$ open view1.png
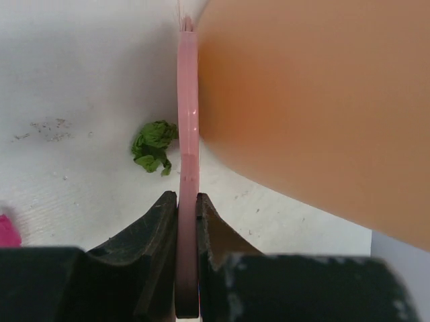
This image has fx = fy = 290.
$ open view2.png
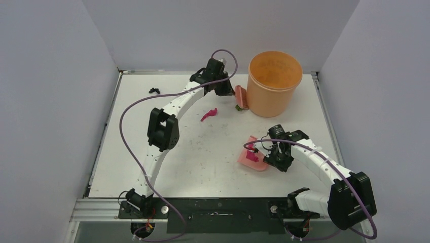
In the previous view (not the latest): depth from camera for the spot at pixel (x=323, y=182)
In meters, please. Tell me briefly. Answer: Somewhere near 0.17 m.
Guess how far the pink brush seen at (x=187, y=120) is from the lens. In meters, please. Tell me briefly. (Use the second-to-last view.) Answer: Roughly 0.15 m.
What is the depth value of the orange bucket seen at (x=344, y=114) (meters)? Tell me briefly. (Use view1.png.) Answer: Close to 0.15 m.
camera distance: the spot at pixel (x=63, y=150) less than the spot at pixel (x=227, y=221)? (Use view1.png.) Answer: yes
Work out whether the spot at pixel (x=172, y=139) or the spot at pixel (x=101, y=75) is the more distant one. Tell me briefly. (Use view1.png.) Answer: The spot at pixel (x=172, y=139), it's more distant.
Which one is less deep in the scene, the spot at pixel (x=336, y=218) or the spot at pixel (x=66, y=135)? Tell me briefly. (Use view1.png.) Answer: The spot at pixel (x=66, y=135) is closer.
